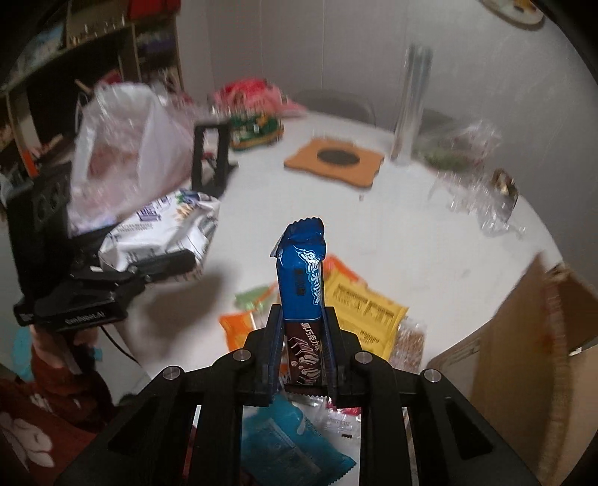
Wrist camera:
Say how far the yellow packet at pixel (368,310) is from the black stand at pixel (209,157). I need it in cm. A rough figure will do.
approximately 38 cm

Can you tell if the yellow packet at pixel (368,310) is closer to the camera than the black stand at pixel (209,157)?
yes

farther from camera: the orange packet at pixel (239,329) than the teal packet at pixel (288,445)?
yes

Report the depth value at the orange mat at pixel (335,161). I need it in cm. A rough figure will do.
approximately 46 cm

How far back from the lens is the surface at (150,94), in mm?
approximately 267 mm

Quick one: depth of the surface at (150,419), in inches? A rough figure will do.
approximately 2 in

